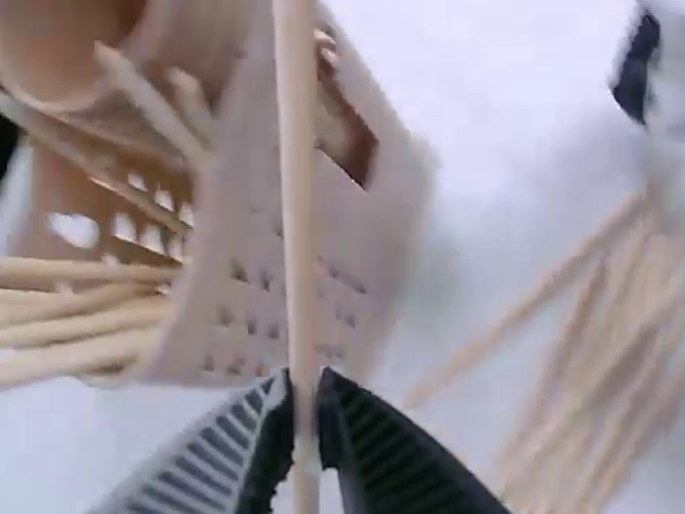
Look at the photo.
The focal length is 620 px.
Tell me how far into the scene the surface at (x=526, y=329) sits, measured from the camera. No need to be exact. 29 centimetres.
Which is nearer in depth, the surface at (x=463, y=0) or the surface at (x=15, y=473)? The surface at (x=463, y=0).
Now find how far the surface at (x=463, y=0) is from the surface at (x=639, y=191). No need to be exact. 13 centimetres.
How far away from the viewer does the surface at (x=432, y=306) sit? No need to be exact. 30 centimetres.
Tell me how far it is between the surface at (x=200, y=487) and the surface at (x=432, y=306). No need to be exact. 22 centimetres.
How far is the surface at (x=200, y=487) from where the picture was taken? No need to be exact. 10 centimetres.
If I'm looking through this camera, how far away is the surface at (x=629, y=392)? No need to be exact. 27 centimetres.
